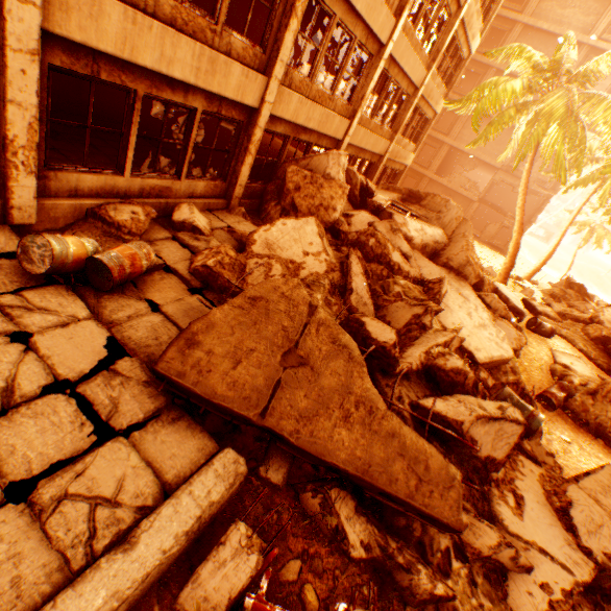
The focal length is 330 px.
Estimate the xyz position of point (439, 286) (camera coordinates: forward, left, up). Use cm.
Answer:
(853, -339, 50)

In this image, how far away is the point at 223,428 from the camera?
4.09 metres

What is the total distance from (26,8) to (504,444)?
8.64 metres

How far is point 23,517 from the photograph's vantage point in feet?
8.42

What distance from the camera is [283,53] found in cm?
746

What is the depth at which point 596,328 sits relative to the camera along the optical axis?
14382 mm

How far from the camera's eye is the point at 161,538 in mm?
2784

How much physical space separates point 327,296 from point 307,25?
48.4 feet

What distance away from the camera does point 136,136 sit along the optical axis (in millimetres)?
6113

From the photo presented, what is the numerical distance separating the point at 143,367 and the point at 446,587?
14.2ft

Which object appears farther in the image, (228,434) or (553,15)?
(553,15)

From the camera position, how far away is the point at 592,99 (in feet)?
47.6

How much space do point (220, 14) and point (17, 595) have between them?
8.24 metres

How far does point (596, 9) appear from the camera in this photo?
2413cm

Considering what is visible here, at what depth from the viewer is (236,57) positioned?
6802 millimetres

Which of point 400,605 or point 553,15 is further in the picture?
point 553,15

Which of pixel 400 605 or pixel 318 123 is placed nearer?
pixel 400 605

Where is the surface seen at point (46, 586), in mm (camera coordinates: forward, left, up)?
(2329, 1820, -1969)

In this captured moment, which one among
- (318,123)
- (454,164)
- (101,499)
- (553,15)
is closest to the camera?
(101,499)

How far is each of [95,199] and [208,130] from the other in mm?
11609

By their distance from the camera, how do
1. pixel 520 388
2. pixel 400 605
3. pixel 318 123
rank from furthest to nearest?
pixel 318 123 → pixel 520 388 → pixel 400 605

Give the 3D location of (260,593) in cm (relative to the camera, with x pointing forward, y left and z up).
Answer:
(267, 36, -228)

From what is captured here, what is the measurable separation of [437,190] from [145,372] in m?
33.8
